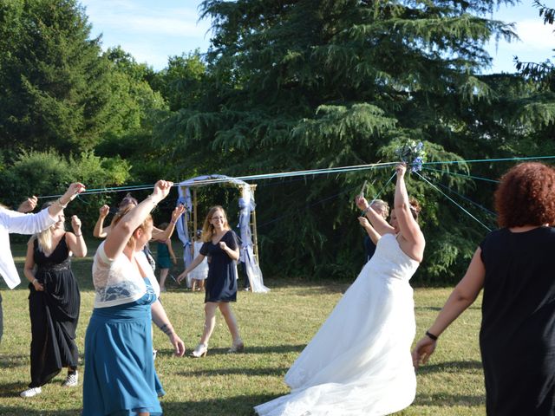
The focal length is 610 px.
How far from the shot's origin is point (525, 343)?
9.95 ft

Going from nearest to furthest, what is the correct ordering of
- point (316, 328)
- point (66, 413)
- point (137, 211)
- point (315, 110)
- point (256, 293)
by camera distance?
1. point (137, 211)
2. point (66, 413)
3. point (316, 328)
4. point (256, 293)
5. point (315, 110)

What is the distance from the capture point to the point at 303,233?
1681cm

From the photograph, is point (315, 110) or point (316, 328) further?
point (315, 110)

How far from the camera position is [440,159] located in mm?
15289

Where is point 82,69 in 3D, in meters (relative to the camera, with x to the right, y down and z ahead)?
(-11.60, -8.24, 36.41)

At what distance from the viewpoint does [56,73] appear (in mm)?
35344

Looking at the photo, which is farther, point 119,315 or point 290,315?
point 290,315

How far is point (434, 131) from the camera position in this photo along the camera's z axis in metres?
16.7

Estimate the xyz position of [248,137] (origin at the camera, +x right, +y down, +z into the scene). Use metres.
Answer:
(-0.80, -1.94, 16.78)

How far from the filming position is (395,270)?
5348 mm

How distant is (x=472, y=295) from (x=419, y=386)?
3.35 metres

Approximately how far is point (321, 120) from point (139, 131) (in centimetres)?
2604

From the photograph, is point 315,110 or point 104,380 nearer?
point 104,380

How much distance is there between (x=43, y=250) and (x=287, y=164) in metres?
10.6

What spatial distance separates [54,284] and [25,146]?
1255 inches

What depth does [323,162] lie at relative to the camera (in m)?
15.9

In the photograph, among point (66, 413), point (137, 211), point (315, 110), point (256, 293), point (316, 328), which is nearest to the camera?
point (137, 211)

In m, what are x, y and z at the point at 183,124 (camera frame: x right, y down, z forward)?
(-2.67, -2.37, 17.33)

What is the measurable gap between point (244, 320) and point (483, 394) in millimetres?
5024

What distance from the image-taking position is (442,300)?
1342 centimetres

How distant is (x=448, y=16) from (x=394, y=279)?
13782mm

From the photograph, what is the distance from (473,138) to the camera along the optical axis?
17219 millimetres
